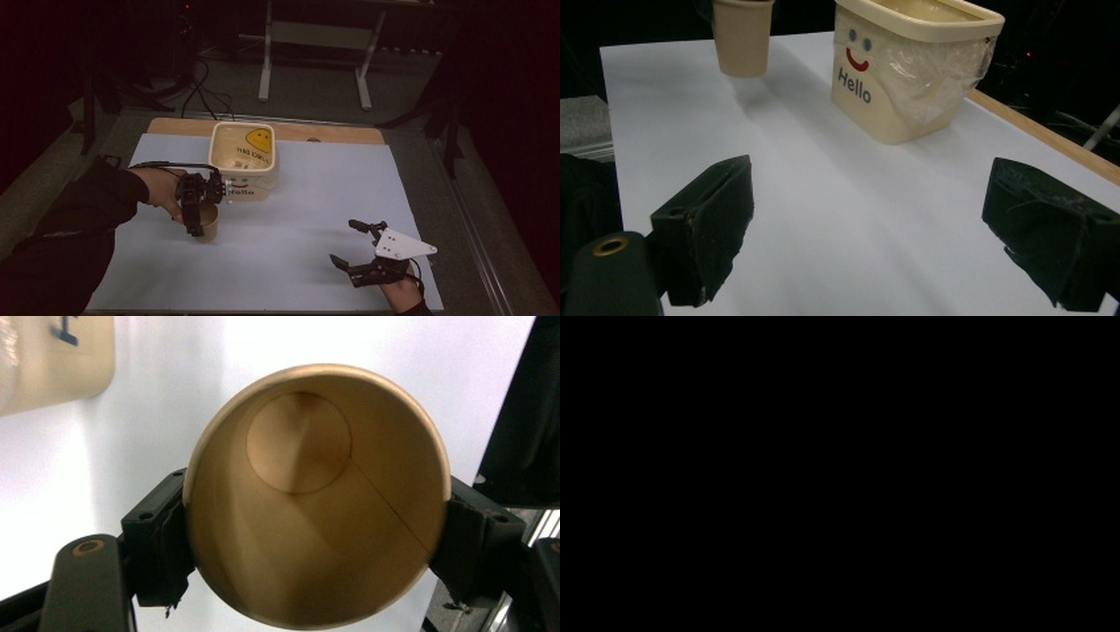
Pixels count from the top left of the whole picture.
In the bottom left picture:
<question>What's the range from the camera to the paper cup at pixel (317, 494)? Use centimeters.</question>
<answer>14.3 centimeters.</answer>
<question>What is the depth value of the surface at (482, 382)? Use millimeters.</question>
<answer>199 millimeters.</answer>
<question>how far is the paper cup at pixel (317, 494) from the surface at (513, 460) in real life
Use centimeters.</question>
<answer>20.4 centimeters.</answer>
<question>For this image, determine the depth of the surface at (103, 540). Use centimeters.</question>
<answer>6.6 centimeters.</answer>
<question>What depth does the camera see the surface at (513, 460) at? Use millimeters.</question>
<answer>240 millimeters.</answer>
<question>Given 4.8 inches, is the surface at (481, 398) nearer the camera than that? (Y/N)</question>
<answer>N.</answer>
